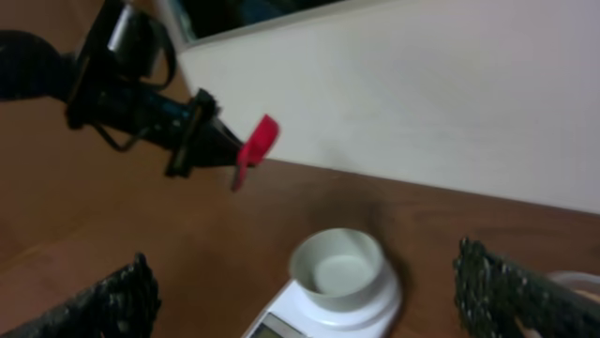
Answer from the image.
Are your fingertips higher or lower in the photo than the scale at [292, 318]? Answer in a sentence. The fingertips are higher in the photo.
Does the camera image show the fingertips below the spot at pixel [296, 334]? No.
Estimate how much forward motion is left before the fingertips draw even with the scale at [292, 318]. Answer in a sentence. The along-axis distance from the fingertips to the scale at [292, 318] works out to 21.2 centimeters.
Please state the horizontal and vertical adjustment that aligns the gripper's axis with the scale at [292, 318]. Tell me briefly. Move 0.7 centimeters left and 28.0 centimeters down.
